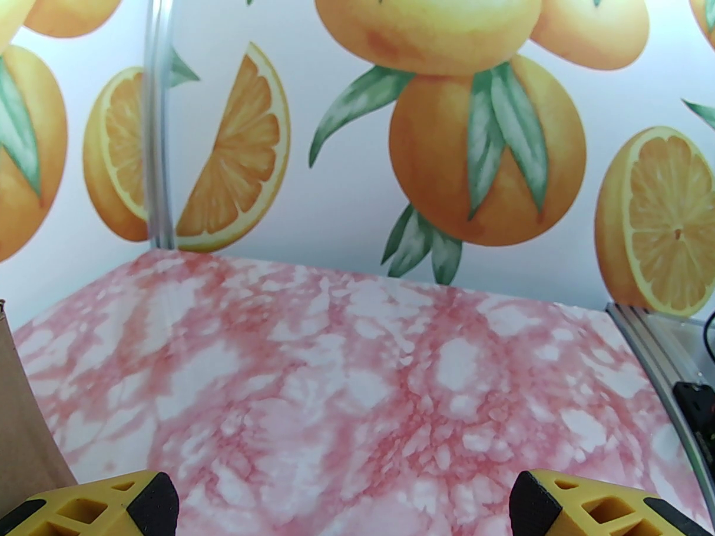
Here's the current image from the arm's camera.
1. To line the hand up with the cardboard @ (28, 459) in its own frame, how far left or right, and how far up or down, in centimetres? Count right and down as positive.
-11.8, 2.1
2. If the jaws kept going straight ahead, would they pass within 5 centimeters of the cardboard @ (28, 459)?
no
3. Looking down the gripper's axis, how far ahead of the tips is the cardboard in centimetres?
1.1
